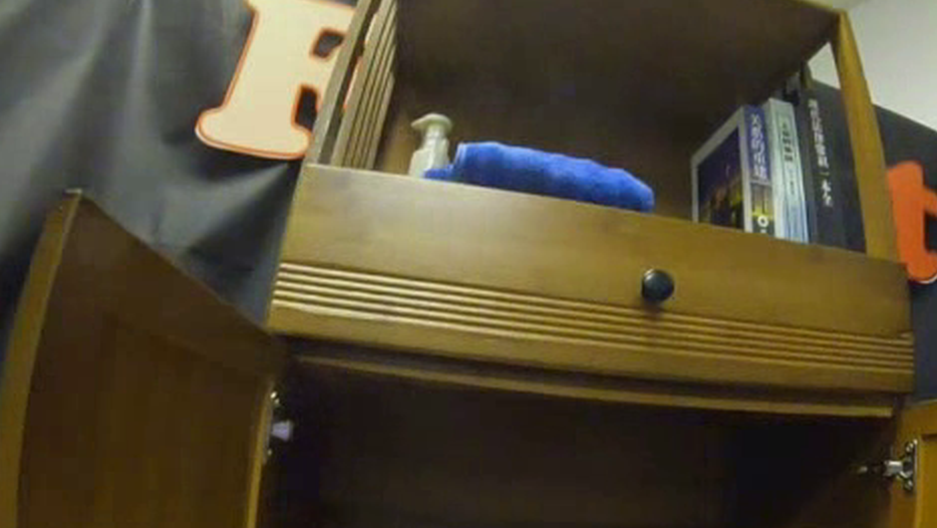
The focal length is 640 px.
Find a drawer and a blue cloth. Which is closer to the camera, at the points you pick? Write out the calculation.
Drawer: pixel (468, 274), depth: about 45.3 cm
Blue cloth: pixel (504, 167), depth: about 51.2 cm
Comparison: 45.3 < 51.2
Closer to the camera: drawer
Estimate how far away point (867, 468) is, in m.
0.52
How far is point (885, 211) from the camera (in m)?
0.59
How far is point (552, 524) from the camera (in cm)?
73.3
